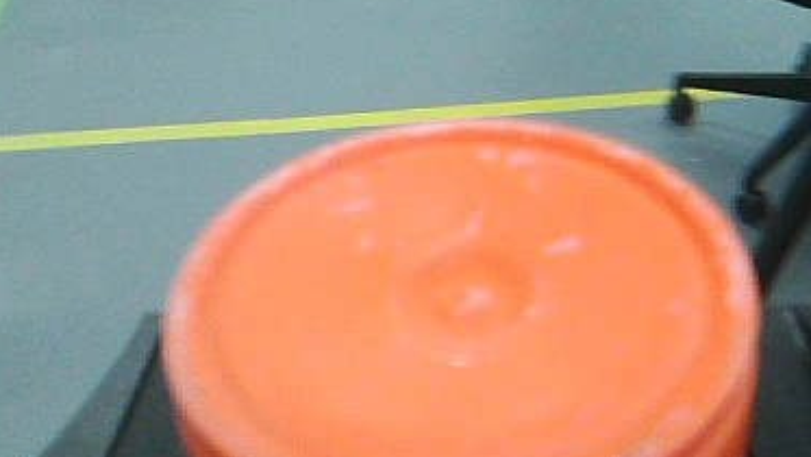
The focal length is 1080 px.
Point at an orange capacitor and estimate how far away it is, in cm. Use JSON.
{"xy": [466, 342], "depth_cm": 7.9}
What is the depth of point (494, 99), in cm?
253.9
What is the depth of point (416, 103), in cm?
247.2
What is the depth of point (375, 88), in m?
2.513
